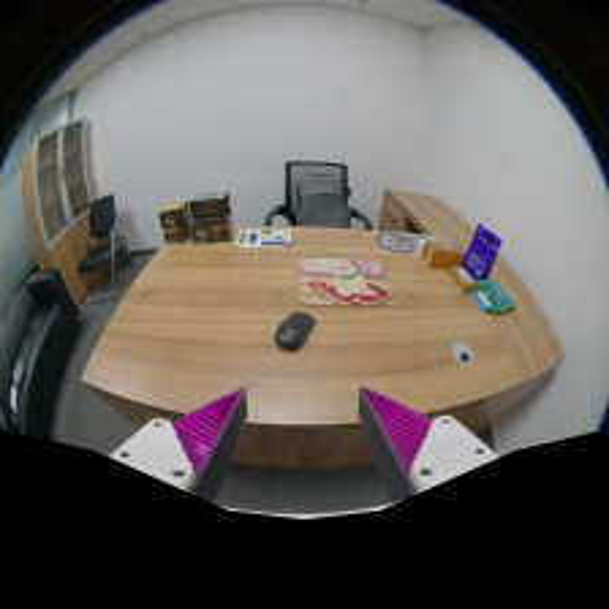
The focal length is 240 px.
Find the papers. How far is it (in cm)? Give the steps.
Position in the image: (341, 275)
Edges: (300, 282), (387, 282)
Size in pixels = 387 - 300 = 87 px
True size ~ 25.4 cm
Distance = focal length * true size / size in pixels = 240 * 25.4 / 87 = 70.1 cm
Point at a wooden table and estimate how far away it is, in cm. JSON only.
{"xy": [191, 341], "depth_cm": 48.7}
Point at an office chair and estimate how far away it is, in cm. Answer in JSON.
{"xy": [324, 194], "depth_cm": 138.0}
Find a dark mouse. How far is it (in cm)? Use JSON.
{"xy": [294, 330], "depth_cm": 48.7}
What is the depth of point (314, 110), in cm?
137.1
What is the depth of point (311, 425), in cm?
37.7
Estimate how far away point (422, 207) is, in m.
1.26
